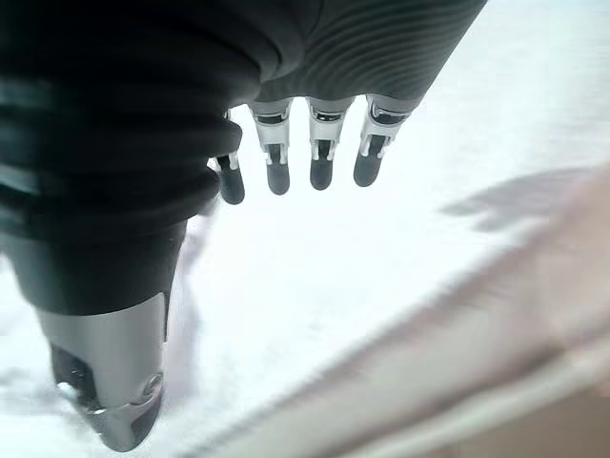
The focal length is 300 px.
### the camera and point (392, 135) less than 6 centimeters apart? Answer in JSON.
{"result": false}

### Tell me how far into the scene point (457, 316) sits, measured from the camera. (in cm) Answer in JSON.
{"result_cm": 23.7}

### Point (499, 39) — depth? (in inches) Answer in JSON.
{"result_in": 9.0}

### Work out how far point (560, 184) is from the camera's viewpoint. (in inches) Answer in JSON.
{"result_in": 8.6}

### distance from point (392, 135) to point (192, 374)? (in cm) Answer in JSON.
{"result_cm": 29.2}

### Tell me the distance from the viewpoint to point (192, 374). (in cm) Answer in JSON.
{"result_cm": 30.8}

